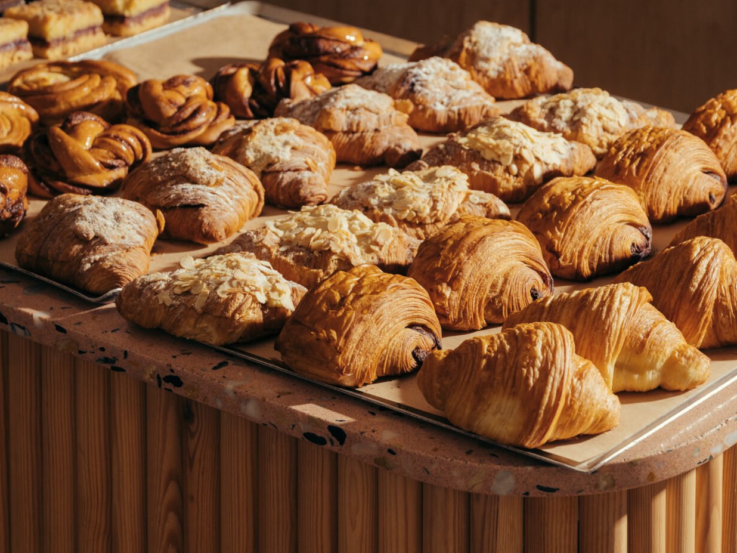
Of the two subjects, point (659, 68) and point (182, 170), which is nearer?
point (182, 170)

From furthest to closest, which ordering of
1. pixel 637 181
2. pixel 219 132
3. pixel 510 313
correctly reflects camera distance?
pixel 219 132 → pixel 637 181 → pixel 510 313

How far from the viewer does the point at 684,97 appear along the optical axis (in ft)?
26.6

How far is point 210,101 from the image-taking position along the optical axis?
16.2ft

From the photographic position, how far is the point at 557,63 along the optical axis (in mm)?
5329

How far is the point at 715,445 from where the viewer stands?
2902 mm

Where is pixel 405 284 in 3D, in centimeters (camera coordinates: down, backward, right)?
(1, -320, 5)

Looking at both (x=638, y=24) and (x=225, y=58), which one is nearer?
(x=225, y=58)

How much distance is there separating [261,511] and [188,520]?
19cm

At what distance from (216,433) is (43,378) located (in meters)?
0.46

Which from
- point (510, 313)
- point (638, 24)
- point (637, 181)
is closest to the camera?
point (510, 313)

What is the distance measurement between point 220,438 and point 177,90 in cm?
171

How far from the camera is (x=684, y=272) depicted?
3.23m

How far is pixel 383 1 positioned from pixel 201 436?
5959 mm

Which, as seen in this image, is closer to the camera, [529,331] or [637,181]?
[529,331]

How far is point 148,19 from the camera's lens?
612 cm

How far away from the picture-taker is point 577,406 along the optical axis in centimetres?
277

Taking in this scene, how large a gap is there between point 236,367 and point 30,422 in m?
0.64

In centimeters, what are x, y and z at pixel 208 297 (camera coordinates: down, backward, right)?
(3, -332, -24)

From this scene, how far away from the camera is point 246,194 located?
13.5 ft

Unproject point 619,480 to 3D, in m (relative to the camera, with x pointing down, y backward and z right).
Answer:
(0.26, -2.78, 0.32)

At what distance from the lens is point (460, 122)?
4898 millimetres

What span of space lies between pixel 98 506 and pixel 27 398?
25cm
